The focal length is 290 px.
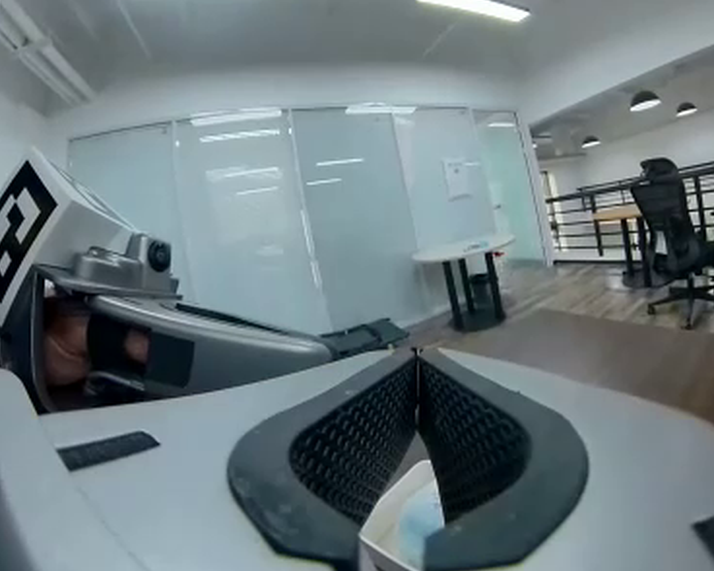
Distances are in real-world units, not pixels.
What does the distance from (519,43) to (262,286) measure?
15.410ft

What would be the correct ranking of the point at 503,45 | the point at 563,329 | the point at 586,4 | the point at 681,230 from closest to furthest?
the point at 563,329, the point at 681,230, the point at 586,4, the point at 503,45

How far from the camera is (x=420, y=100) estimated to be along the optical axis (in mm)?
2832

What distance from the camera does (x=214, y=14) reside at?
206.6 cm

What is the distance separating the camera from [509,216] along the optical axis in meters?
3.426

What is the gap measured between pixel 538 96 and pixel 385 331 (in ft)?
12.227

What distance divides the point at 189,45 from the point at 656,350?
3.742 m

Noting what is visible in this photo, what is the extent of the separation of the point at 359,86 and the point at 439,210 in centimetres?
164.0

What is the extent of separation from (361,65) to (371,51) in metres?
0.236

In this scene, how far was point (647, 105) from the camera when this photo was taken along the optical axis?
8.259ft

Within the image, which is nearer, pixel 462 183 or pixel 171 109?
pixel 171 109

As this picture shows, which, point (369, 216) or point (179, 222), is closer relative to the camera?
point (179, 222)

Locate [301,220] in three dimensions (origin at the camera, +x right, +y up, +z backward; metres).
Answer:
(-0.529, 0.590, -2.735)

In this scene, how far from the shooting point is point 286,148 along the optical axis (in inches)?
101.81

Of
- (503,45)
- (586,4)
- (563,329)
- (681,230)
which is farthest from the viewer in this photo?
(503,45)

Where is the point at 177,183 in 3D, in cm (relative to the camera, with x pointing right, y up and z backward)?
(-163.2, 81.1, -239.7)

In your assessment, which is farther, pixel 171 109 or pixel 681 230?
pixel 171 109

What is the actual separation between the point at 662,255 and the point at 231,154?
3.527 metres

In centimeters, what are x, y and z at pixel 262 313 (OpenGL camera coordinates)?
(-85.9, -27.1, -277.5)

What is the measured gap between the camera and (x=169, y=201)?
7.881 feet

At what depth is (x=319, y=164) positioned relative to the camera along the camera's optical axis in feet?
8.808

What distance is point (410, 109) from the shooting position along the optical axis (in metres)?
2.825

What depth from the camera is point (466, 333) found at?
8.421ft
